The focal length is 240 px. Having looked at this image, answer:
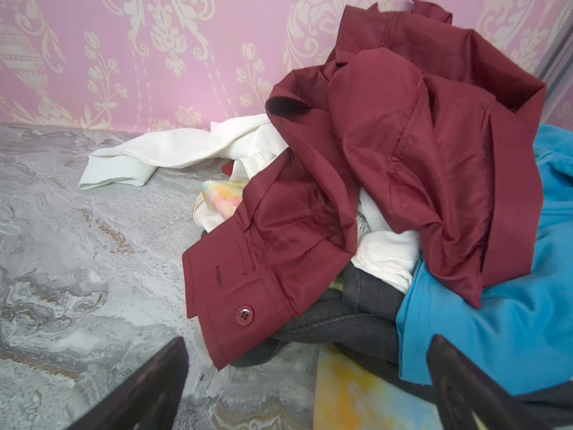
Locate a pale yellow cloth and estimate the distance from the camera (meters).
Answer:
[362, 397], 0.169 meters

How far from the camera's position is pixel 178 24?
1.269 ft

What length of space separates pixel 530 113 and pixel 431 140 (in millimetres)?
109

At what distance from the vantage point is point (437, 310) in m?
0.17

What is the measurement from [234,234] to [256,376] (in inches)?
4.45

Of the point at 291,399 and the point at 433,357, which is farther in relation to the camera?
the point at 291,399

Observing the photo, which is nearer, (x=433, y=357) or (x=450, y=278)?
(x=433, y=357)

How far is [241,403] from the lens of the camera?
0.20 meters

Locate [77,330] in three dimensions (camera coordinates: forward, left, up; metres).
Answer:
(0.240, 0.189, -0.098)

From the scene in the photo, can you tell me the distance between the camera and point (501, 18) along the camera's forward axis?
316 mm

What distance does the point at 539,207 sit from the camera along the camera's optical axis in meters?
0.18

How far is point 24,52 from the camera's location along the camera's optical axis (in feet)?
1.49

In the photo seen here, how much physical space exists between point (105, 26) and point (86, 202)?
0.27m

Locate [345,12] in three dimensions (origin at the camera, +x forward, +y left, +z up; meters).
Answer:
(0.292, -0.074, 0.235)

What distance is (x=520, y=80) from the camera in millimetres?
217

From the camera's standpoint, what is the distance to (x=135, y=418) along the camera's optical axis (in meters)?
0.07

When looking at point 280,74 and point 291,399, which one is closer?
point 291,399
